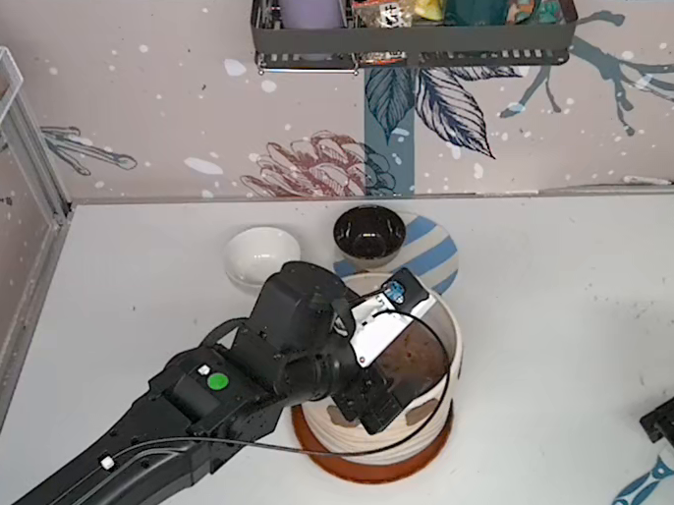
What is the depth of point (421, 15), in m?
0.885
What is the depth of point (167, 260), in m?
1.151
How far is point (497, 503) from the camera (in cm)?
89.0
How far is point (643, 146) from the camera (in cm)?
123.8
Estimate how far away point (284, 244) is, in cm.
110.4
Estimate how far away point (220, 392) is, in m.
0.527
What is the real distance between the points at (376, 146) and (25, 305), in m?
0.636
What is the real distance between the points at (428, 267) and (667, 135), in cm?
48.4
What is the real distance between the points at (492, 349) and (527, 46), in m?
0.422
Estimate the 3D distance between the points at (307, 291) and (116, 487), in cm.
19.4
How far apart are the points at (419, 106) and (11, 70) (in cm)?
60.2
